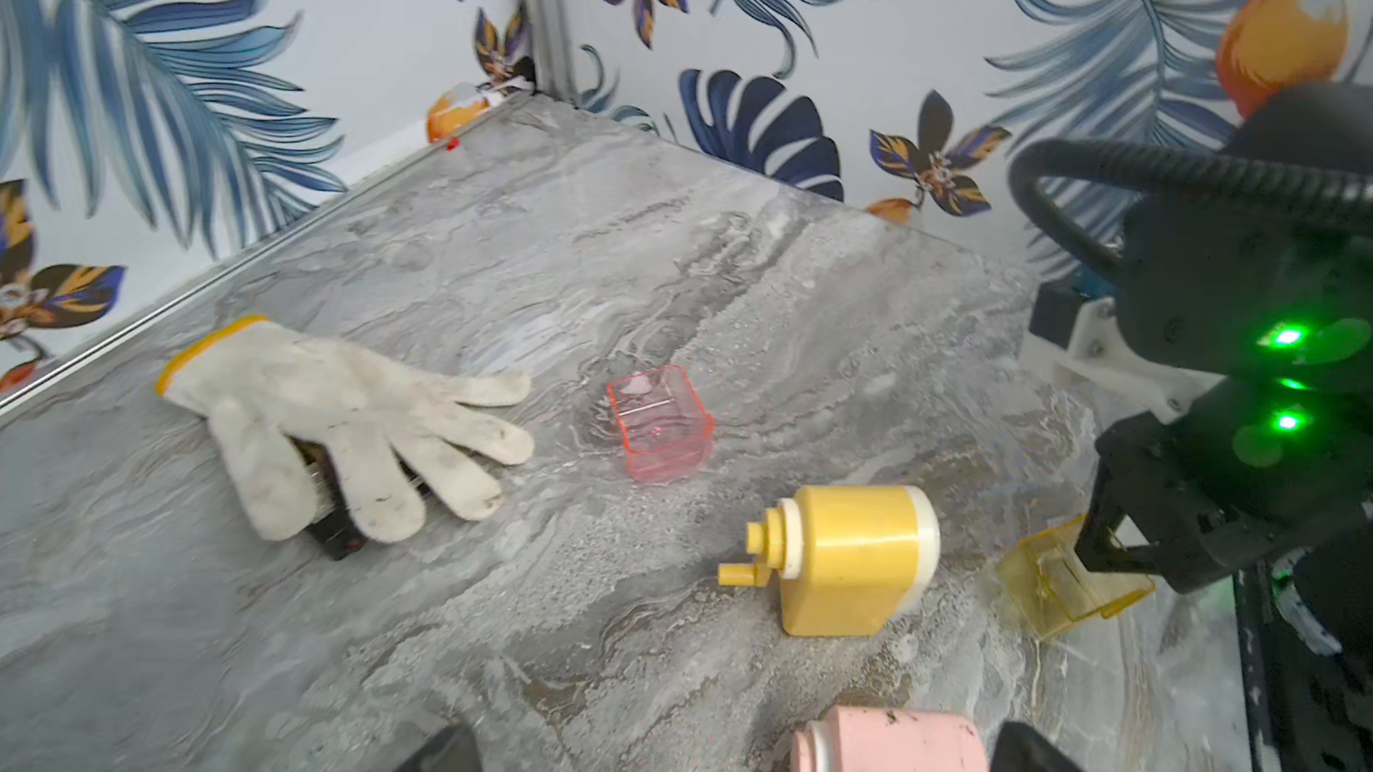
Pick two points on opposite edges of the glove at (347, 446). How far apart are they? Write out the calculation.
Physical size ≈ 17.4 cm
Edge pixels: (188, 411), (496, 479)
Size in the image = √((496 - 188)² + (479 - 411)²) = 315 px
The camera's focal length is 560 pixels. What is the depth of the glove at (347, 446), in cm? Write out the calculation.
Depth = focal length · physical size / size in the image = 560 · 17.4 / 315 = 30.9 cm
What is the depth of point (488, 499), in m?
0.312
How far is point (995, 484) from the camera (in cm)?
37.3
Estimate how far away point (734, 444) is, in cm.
37.1
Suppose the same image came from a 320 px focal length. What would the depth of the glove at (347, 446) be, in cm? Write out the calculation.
Depth = focal length · physical size / size in the image = 320 · 17.4 / 315 = 17.7 cm
